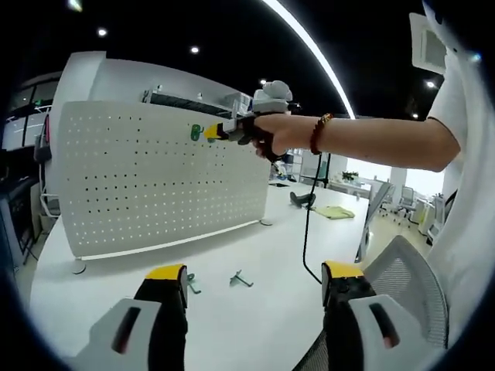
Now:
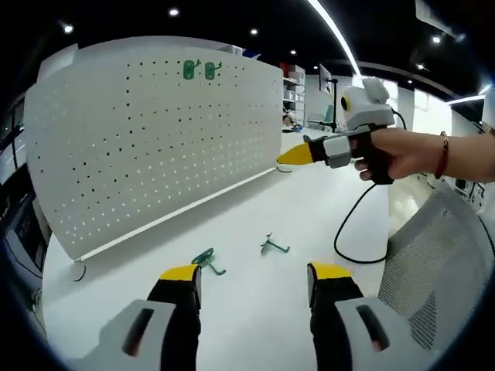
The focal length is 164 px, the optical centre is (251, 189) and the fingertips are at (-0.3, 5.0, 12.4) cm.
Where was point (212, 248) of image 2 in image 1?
[193, 273]
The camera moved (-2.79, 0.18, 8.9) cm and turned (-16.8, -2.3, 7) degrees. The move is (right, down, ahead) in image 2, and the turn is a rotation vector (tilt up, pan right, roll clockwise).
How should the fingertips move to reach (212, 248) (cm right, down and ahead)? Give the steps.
In image 1: (193, 273)
Lens distortion: too large to triangulate
Depth by eye ≈ 24.4 cm
Right of the camera ≈ -6.2 cm
Down from the camera ≈ 9.3 cm
Offset = (right, down, depth) − fingertips = (-6.2, 9.3, 24.4) − (-0.3, 5.0, 12.4) = (-5.9, 4.3, 12.0) cm
Is that point where the fingertips would close? no
